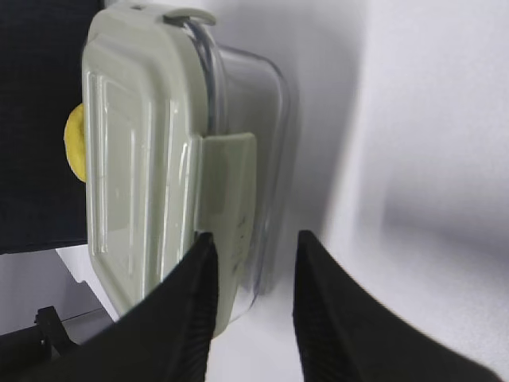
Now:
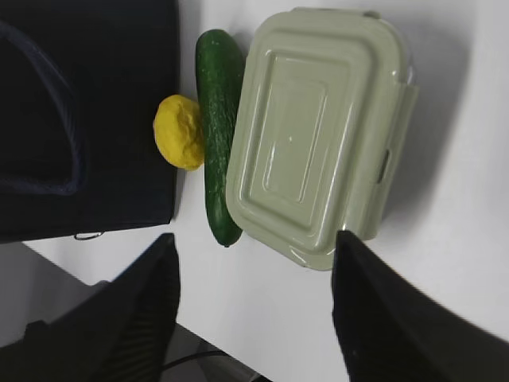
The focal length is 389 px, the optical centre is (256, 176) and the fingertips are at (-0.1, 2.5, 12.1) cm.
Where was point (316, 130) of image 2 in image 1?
[132, 182]
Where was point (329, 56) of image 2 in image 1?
[127, 84]
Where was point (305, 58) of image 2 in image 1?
[114, 82]
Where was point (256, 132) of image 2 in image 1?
[94, 173]
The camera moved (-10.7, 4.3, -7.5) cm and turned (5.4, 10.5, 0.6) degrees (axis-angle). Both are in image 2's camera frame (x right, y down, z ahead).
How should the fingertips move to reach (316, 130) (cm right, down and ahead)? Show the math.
Match in image 1: (132, 182)
Lens distortion: small
With the camera's turn undone = (132, 182) rotated by (-5.4, -10.5, -0.6) degrees = (47, 223)
Disparity in x = 47 − 316 = -269 px
Pixels from centre = 47 − 256 = -209 px
Depth = (focal length × move right − pixels from centre × move ahead) ÷ disparity = (389 × (-10.7) − (-209) × (-7.5)) ÷ (-269) = (-4162.3 − 1567.5) ÷ (-269) = -5729.8 ÷ (-269) = 21.3 cm
Right of the camera = (x − centre x) × depth ÷ focal length = (316 − 256) × 21.3 ÷ 389 = 3.3 cm
Down from the camera = (y − centre y) × depth ÷ focal length = (130 − 176) × 21.3 ÷ 389 = -2.5 cm
Offset = (right, down, depth) − fingertips = (3.3, -2.5, 21.3) − (-0.1, 2.5, 12.1) = (3.4, -5.0, 9.2) cm
Would the fingertips close on that exact spot? no
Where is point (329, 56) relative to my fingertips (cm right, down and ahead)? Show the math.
Match in image 1: (127, 84)
Lens distortion: small
With the camera's turn undone = (127, 84) rotated by (-5.4, -10.5, -0.6) degrees = (44, 118)
Disparity in x = 44 − 329 = -285 px
Pixels from centre = 44 − 256 = -212 px
Depth = (focal length × move right − pixels from centre × move ahead) ÷ disparity = (389 × (-10.7) − (-212) × (-7.5)) ÷ (-285) = (-4162.3 − 1590) ÷ (-285) = -5752.3 ÷ (-285) = 20.2 cm
Right of the camera = (x − centre x) × depth ÷ focal length = (329 − 256) × 20.2 ÷ 389 = 3.8 cm
Down from the camera = (y − centre y) × depth ÷ focal length = (56 − 176) × 20.2 ÷ 389 = -6.2 cm
Offset = (right, down, depth) − fingertips = (3.8, -6.2, 20.2) − (-0.1, 2.5, 12.1) = (3.9, -8.7, 8.1) cm
Would the fingertips close on that exact spot? no
